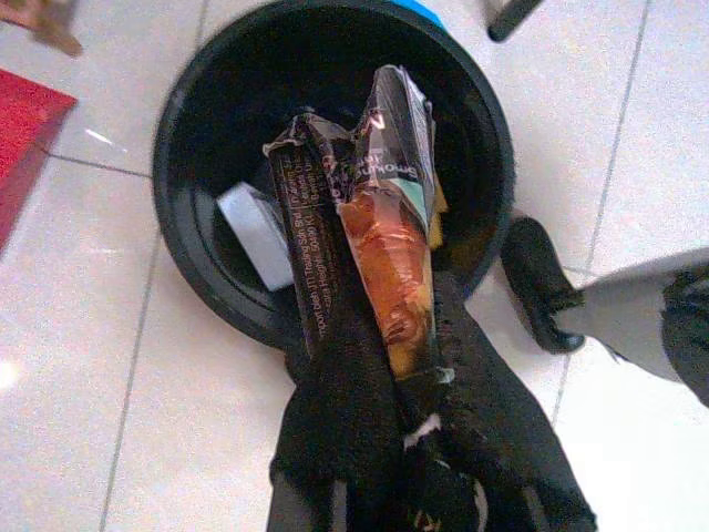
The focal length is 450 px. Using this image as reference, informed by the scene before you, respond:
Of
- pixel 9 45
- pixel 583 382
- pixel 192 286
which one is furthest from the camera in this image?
pixel 583 382

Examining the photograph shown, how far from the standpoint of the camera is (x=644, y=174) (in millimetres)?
604

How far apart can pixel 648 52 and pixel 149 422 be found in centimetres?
80.7

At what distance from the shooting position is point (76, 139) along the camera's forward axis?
52.4 cm

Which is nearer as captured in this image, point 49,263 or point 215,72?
point 215,72

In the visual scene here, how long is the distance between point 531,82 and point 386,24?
335 mm

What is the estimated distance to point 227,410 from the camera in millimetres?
556

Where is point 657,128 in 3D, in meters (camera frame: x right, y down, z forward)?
(0.408, -0.190, 0.601)

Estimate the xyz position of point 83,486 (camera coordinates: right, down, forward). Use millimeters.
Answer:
(-336, 268, 545)

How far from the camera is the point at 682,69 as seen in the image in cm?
60.0

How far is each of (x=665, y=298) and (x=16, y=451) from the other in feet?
2.282

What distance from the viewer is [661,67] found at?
59.6cm

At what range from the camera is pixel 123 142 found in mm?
530

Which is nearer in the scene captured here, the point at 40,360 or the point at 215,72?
the point at 215,72

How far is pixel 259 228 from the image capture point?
1.327ft

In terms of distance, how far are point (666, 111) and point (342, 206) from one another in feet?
2.305

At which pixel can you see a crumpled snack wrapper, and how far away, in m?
(381, 222), 0.072 m

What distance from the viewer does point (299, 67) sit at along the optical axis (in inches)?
14.72
